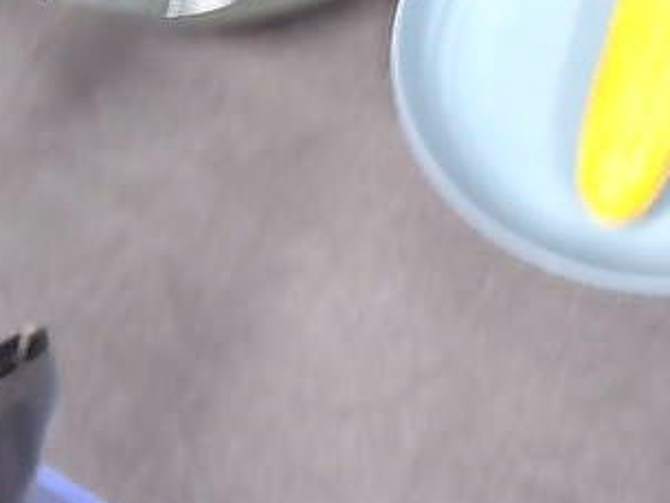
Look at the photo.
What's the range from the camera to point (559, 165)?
14.1 in

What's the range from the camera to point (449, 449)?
13.4 in

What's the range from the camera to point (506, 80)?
14.9 in

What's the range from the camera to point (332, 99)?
15.8 in

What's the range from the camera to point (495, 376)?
13.5 in

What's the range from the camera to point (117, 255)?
15.9 in

